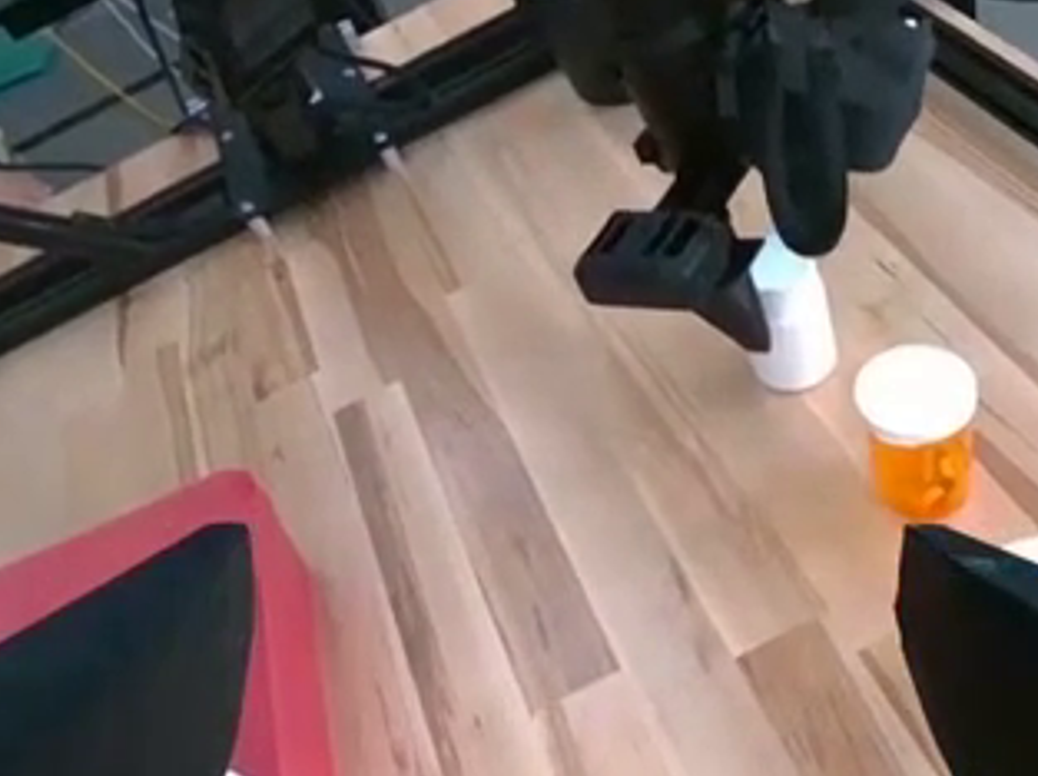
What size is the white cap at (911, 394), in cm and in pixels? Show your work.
Real size ≈ 4.5 cm
Edge pixels: (853, 394), (976, 394)
Size in the image = 976 − 853 = 123 px
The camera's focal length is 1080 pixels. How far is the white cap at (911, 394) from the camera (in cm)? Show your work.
Distance from the camera = focal length × real size ÷ size in the image = 1080 × 4.5 ÷ 123 = 39.5 cm
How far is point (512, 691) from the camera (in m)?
0.471
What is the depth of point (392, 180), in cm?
76.2
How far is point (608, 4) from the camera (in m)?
0.389
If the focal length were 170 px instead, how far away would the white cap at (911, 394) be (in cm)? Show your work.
Distance from the camera = focal length × real size ÷ size in the image = 170 × 4.5 ÷ 123 = 6.2 cm
